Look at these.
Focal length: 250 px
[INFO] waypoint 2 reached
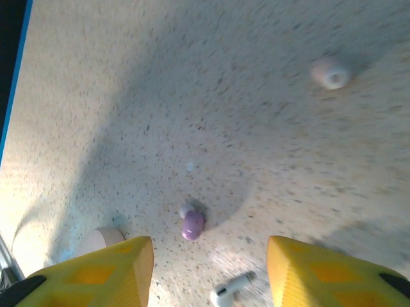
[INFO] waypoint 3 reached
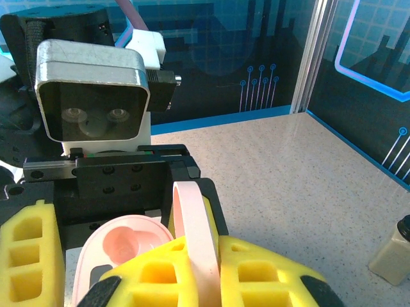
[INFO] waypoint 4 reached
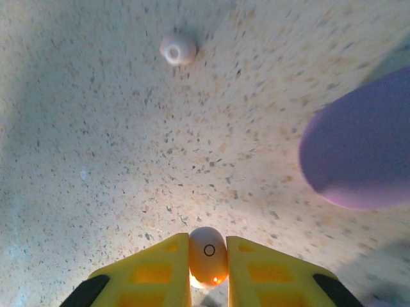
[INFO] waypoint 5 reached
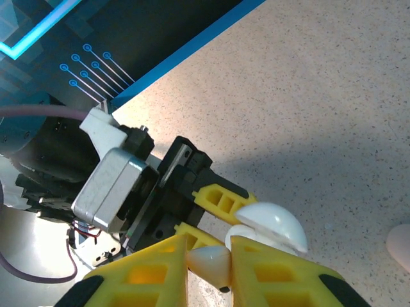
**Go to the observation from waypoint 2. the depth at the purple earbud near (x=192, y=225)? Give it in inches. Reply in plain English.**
I'd estimate 7.2 inches.

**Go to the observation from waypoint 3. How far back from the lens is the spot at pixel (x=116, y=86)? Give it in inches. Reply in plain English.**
Close to 3.8 inches.

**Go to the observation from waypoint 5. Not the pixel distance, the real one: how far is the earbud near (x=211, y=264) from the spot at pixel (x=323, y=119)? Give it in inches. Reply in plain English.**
Just about 13.3 inches.

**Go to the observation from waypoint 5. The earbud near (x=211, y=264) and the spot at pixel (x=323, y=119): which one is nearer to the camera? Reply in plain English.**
The earbud near (x=211, y=264) is in front.

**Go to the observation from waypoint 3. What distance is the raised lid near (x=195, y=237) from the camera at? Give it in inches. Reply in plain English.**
Close to 3.0 inches.

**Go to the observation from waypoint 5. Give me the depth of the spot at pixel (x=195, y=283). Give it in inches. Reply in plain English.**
Roughly 13.6 inches.

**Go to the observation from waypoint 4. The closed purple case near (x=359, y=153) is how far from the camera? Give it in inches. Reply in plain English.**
The depth is 3.3 inches.

